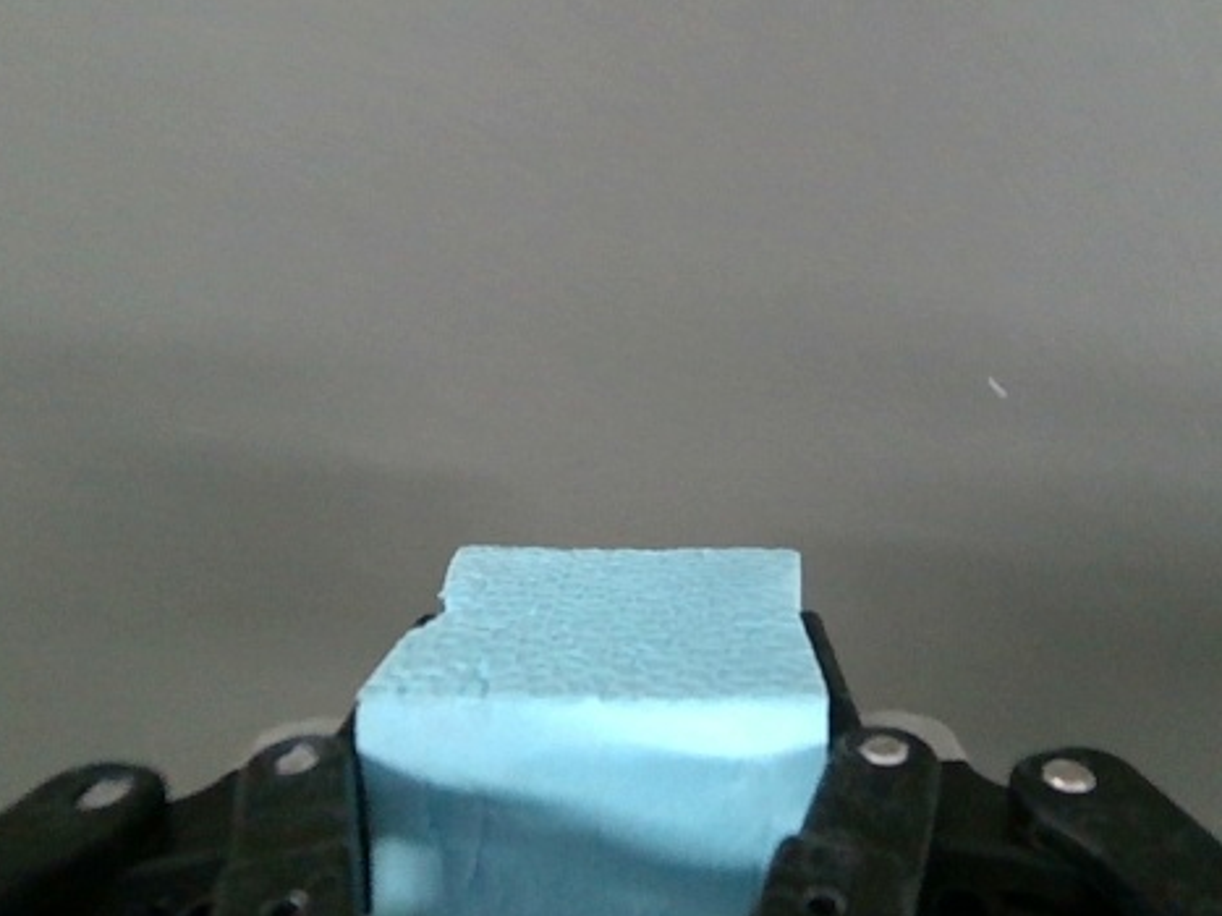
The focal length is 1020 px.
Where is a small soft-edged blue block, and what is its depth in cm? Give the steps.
Location: (592, 747)
Opposite edges: (357, 744), (825, 744)
Size in the image = 825 − 357 = 468 px
Physical size ≈ 5.5 cm
Depth = focal length × physical size ÷ size in the image = 1020 × 5.5 ÷ 468 = 12.0 cm
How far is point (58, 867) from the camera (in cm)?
9.6
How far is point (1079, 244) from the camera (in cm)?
35.4
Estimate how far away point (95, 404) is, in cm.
37.3
